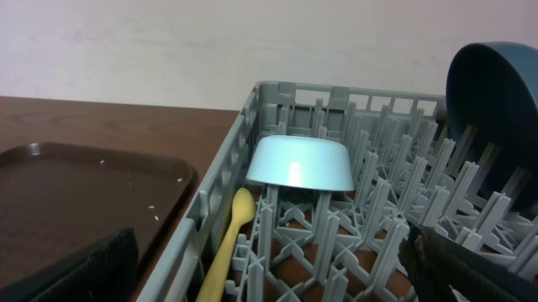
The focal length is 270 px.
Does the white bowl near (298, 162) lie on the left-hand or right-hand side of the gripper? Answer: I'm going with right.
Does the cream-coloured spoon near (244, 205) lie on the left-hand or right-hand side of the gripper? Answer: I'm going with left.
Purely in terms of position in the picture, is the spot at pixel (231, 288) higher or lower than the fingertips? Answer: In the picture, the spot at pixel (231, 288) appears lower than the fingertips.
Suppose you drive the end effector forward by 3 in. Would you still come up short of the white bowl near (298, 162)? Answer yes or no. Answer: yes
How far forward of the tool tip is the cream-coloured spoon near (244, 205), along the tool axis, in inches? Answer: Roughly 7.0 in.
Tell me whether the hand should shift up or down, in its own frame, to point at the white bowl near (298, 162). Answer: Move the gripper down.
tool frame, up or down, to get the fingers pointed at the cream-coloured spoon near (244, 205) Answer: You'd move down.
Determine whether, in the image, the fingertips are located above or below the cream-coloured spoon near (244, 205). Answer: The fingertips appear below the cream-coloured spoon near (244, 205) in the image.
